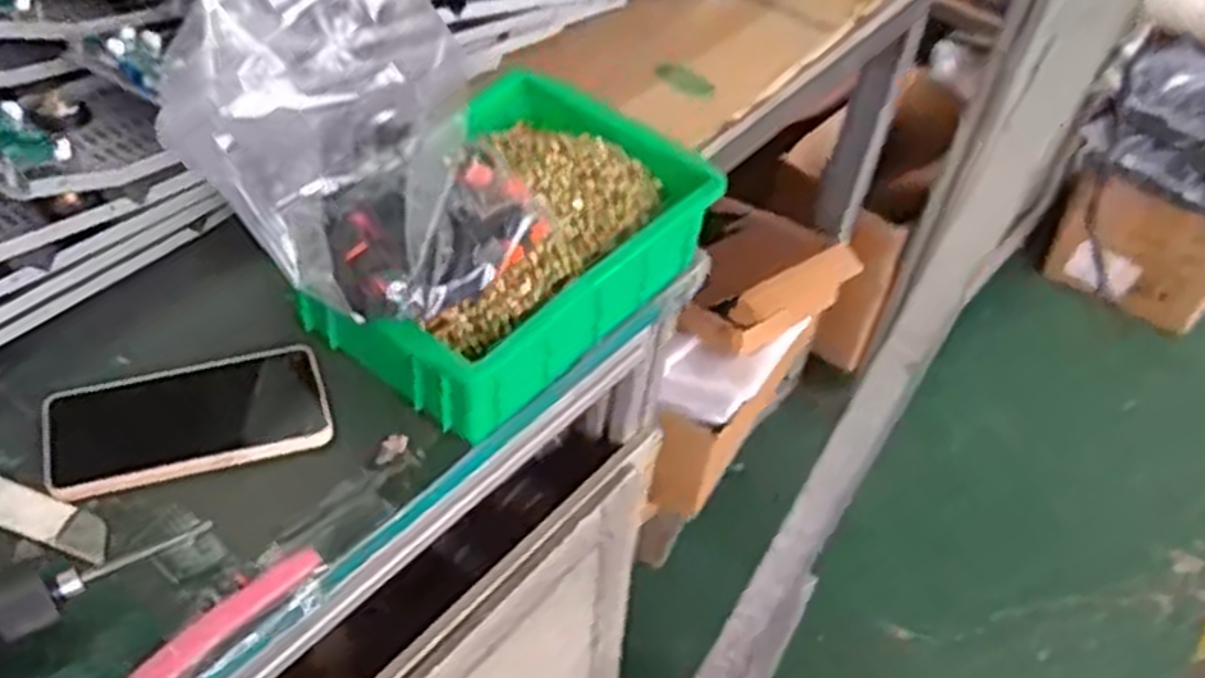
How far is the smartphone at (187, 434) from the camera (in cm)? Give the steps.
Edge pixels: (42, 453), (327, 391)
Real size parallel to the image plane ~ 16.8 cm
Apparent size = sqrt((327 - 42)**2 + (453 - 391)**2) = 292 px
Focal length ~ 1040 px
Distance from the camera = focal length * real size / apparent size = 1040 * 16.8 / 292 = 59.8 cm
